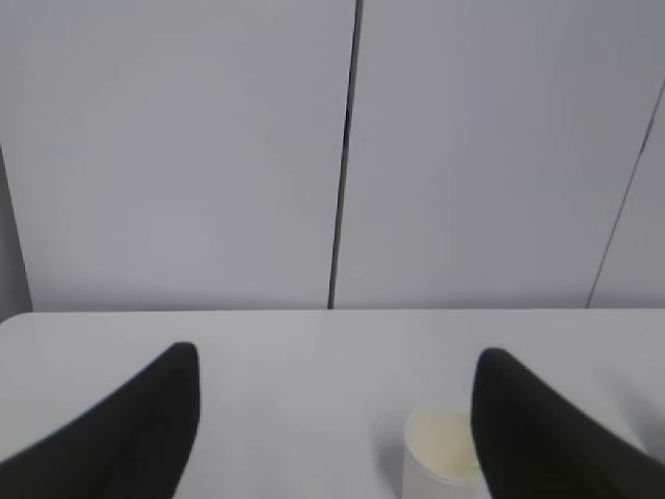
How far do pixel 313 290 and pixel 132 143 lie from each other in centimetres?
29.3

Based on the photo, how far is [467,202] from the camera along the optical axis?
26.31 inches

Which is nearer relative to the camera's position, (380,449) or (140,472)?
(140,472)

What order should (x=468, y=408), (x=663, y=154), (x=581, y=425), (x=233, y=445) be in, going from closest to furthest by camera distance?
1. (x=581, y=425)
2. (x=233, y=445)
3. (x=468, y=408)
4. (x=663, y=154)

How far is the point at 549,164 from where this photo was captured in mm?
660

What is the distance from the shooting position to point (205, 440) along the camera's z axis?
19.44 inches

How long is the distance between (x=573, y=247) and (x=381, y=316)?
0.292m

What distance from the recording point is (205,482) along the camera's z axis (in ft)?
1.492

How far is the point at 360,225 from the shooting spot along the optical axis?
0.660 m

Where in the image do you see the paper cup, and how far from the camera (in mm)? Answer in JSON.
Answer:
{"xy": [443, 457], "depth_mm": 446}

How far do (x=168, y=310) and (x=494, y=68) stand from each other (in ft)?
1.671

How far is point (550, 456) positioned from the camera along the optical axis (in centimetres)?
8.3

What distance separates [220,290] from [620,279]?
58.3 centimetres

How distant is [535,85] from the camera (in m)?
0.608

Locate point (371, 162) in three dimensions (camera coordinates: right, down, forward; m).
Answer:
(0.047, -0.085, 0.622)

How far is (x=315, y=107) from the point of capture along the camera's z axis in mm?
583

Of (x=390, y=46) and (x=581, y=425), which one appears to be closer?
(x=581, y=425)

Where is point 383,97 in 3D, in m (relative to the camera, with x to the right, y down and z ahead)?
(0.059, -0.155, 0.587)
